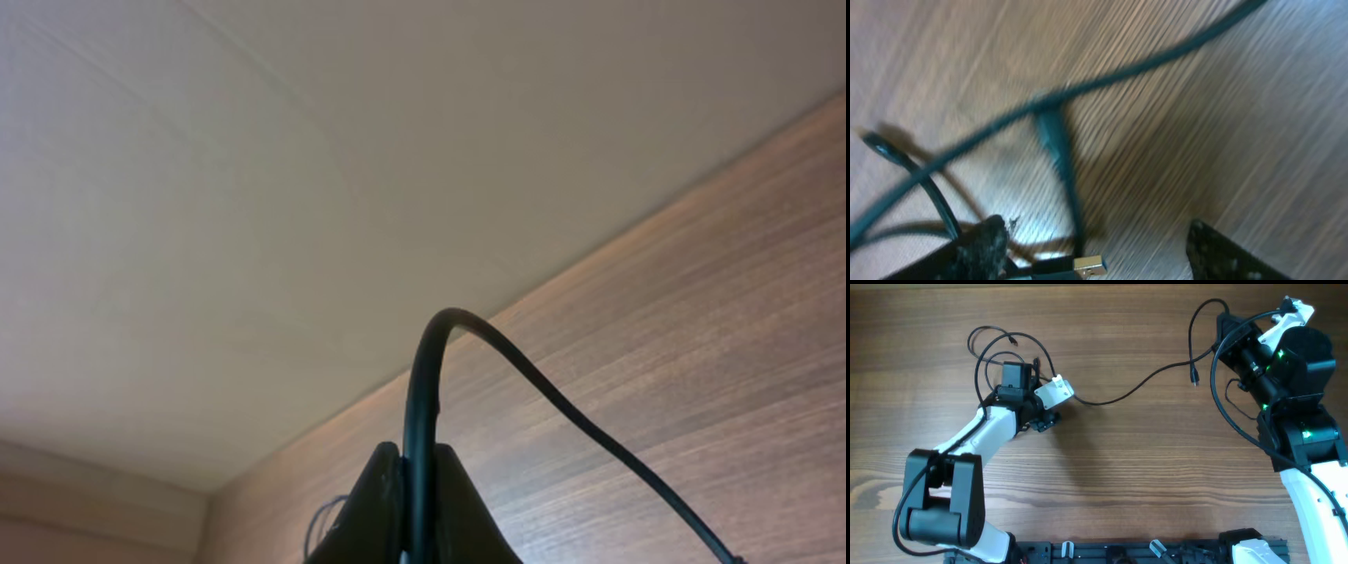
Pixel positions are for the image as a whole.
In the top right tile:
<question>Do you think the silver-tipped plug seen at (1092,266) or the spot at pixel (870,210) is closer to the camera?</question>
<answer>The silver-tipped plug seen at (1092,266)</answer>
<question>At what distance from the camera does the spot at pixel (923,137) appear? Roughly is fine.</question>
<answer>15 cm</answer>
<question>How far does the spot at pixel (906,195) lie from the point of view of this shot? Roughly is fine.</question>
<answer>15 cm</answer>
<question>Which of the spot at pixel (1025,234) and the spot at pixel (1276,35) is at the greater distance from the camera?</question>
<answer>The spot at pixel (1025,234)</answer>
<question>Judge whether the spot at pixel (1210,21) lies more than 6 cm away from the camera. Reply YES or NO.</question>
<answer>YES</answer>
